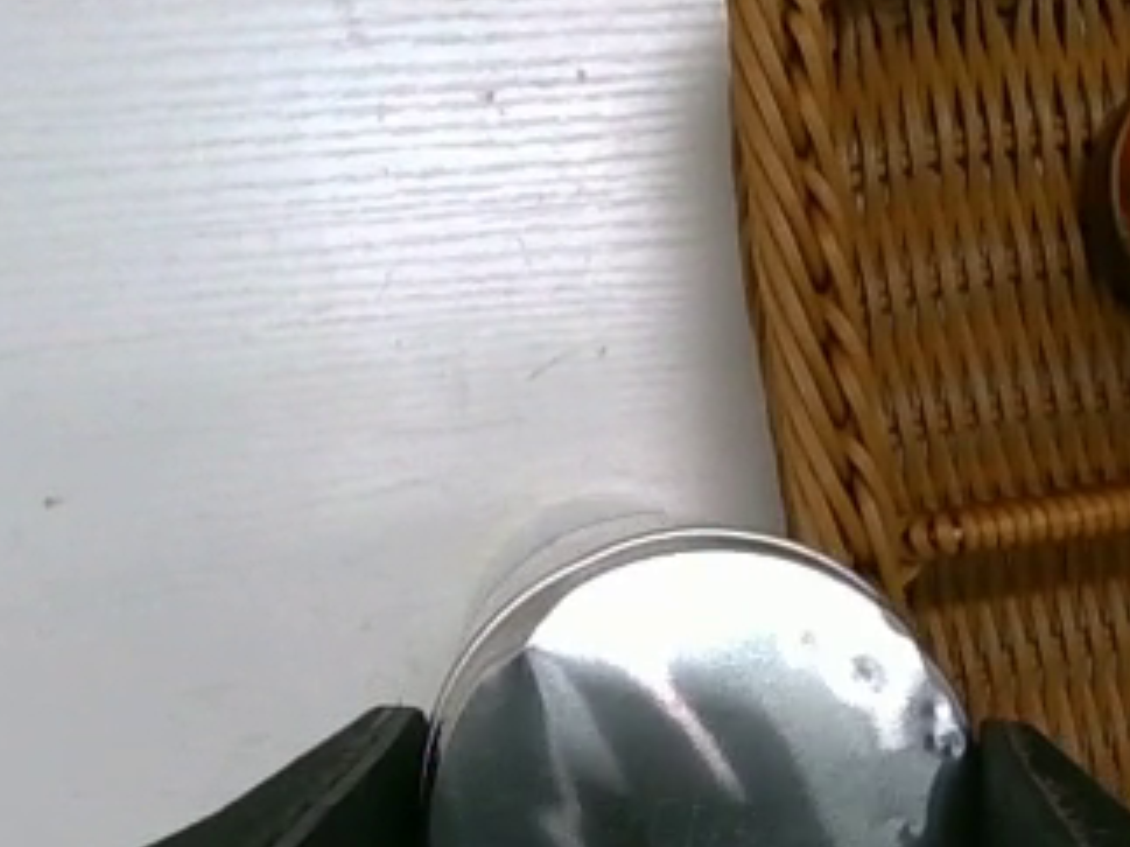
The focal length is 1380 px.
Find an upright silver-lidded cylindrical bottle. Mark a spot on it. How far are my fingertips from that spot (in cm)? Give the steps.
Where the fingertips would meet: pixel (700, 749), depth ≈ 14.9 cm
Upright silver-lidded cylindrical bottle: pixel (701, 796), depth ≈ 13.6 cm
Forward = object depth - fingertip depth = 13.6 - 14.9 = -1.3 cm
Right of the fingertips ≈ 0.1 cm
Down from the fingertips ≈ 0.3 cm
Total distance = √(forward² + right² + down²) = √((-1.3)² + 0.1² + 0.3²) = 1.3 cm
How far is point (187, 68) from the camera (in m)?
0.263
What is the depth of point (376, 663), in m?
0.277
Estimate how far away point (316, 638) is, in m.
0.275
